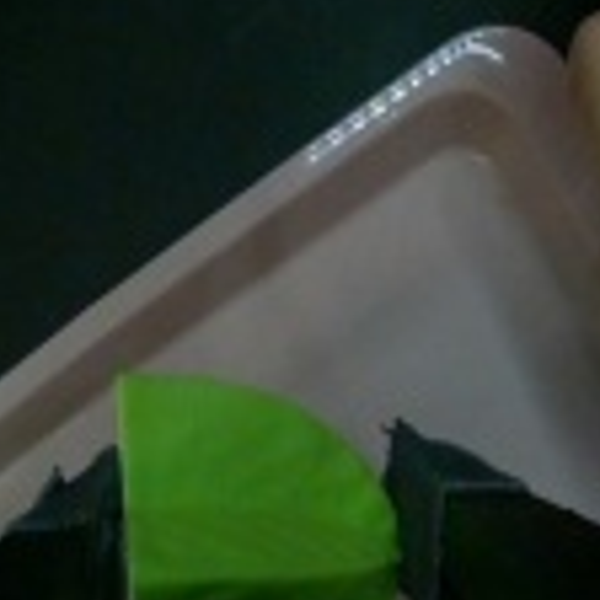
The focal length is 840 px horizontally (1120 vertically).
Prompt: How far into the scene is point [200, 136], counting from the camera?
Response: 0.19 m

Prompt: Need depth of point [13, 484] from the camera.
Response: 0.18 m

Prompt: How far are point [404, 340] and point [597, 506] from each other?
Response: 0.04 m

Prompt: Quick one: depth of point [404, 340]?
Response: 0.17 m

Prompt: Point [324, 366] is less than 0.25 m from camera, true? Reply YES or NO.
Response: YES

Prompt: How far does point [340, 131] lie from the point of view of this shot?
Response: 0.17 m

